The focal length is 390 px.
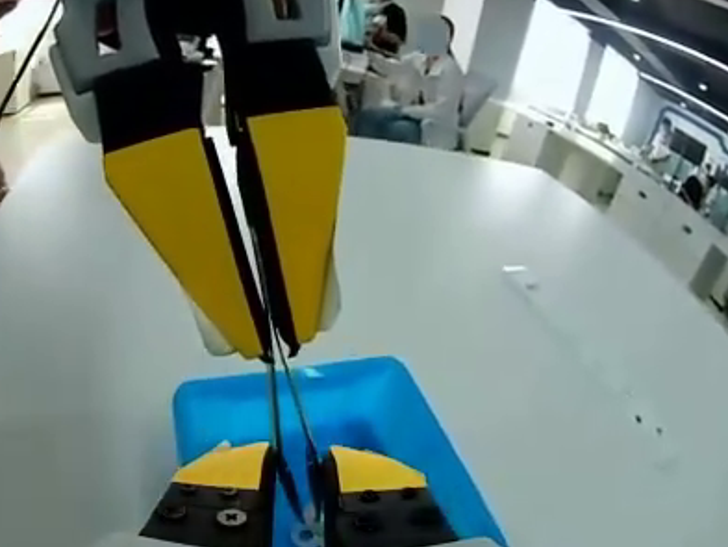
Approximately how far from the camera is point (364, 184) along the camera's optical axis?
1.804 ft

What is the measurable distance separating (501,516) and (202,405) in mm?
185

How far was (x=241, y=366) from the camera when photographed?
0.243m

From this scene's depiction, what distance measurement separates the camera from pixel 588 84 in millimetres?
4362

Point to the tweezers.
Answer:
[312, 447]

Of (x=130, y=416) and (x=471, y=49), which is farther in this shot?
(x=471, y=49)

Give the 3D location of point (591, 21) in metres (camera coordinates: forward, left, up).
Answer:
(3.887, -3.304, 3.360)

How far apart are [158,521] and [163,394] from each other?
0.558 ft

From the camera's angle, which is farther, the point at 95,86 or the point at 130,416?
the point at 130,416

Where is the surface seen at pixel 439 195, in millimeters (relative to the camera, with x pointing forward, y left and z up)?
(596, -120, 120)

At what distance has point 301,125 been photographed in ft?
0.243

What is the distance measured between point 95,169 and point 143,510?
0.440 metres

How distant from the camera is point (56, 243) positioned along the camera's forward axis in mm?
279

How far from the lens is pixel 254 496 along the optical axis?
0.243ft

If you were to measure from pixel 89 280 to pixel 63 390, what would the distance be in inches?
4.38

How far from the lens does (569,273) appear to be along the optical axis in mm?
498

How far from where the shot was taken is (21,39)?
2181 millimetres

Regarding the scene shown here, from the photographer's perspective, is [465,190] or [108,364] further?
[465,190]
